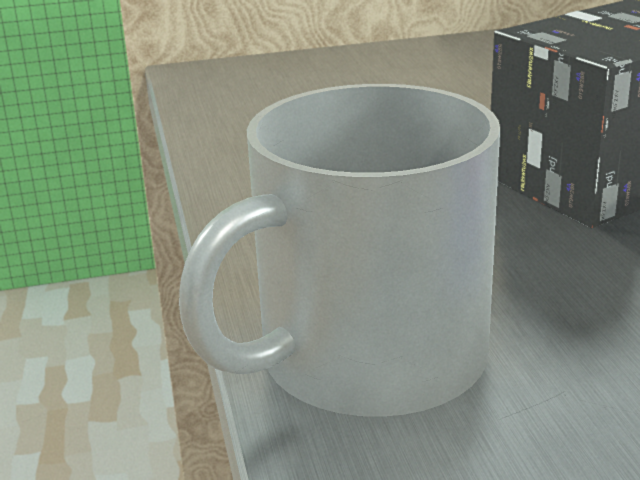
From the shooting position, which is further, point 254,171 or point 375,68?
point 375,68

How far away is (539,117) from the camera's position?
43.6 cm

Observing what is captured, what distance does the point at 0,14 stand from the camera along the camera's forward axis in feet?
5.201

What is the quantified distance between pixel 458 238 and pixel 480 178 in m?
0.019

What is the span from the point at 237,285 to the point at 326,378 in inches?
3.60

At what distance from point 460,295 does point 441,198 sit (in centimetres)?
3.7

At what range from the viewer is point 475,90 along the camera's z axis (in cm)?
59.2

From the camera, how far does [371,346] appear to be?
30.7 centimetres

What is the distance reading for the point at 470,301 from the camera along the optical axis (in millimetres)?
314

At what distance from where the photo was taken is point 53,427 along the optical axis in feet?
4.750

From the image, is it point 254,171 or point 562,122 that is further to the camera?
point 562,122

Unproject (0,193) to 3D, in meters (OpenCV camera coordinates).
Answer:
(-0.559, -0.081, 1.720)

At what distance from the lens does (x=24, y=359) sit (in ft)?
5.274

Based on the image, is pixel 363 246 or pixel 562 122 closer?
pixel 363 246

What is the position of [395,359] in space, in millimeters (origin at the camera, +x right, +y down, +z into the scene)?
(24, 38, 309)

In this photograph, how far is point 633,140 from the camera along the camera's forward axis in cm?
42.0

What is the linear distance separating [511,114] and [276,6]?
0.260 metres
